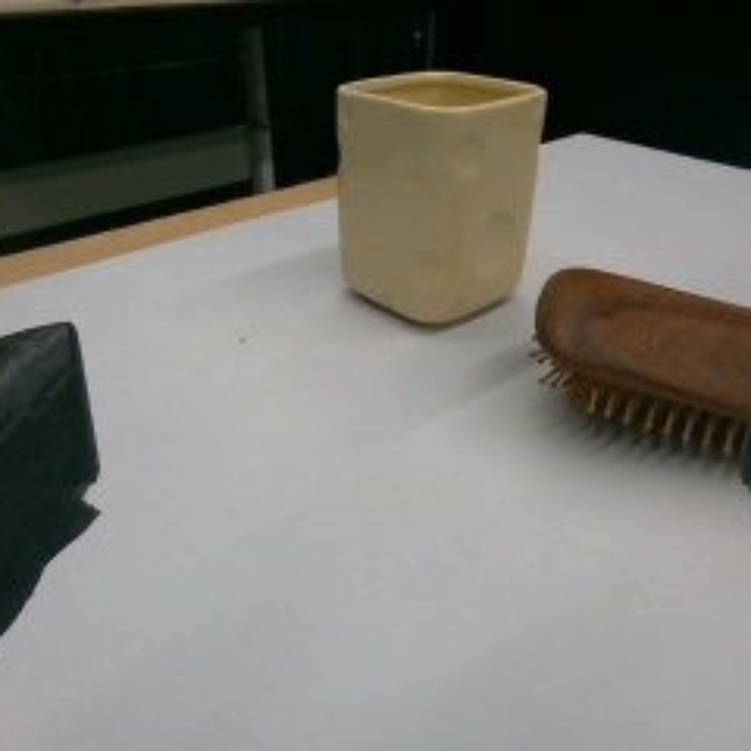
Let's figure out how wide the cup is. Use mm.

96

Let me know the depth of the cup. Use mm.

292

